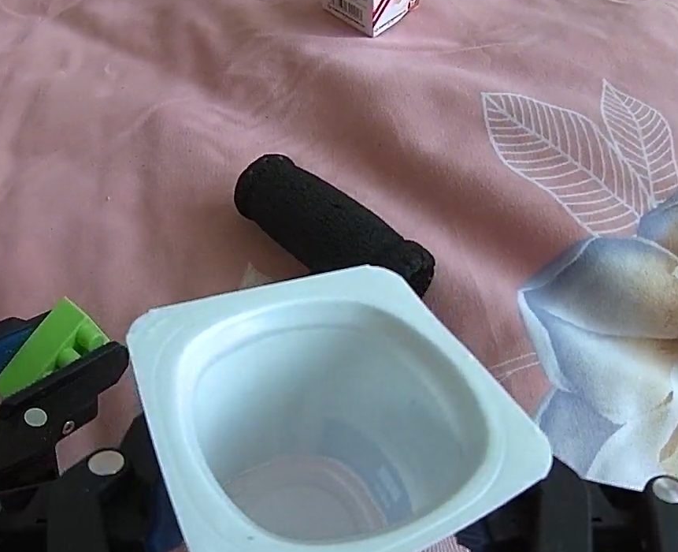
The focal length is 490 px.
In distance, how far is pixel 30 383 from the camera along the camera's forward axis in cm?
13.3

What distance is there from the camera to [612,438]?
0.149 metres

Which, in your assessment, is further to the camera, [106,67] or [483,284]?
[106,67]

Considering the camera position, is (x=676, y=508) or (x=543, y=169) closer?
(x=676, y=508)

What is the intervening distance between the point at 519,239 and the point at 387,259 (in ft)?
0.202

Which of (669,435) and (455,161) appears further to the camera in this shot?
(455,161)

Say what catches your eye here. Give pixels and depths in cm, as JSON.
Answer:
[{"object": "white plastic cup", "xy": [330, 445], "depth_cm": 11.3}]

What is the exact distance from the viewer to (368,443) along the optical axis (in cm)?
10.8

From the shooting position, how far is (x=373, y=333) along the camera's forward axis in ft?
0.336

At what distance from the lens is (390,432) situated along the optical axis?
103 mm

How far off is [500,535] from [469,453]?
0.057ft

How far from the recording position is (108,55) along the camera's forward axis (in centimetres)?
28.3

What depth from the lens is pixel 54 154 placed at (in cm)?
24.6

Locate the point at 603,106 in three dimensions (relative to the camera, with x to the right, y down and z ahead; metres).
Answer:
(0.138, -0.085, 0.212)

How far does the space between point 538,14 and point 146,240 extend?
26.4 cm

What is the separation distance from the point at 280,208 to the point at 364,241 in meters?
0.037

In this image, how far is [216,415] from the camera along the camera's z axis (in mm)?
98

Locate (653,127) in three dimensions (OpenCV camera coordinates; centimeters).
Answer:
(16.4, -7.4, 20.4)
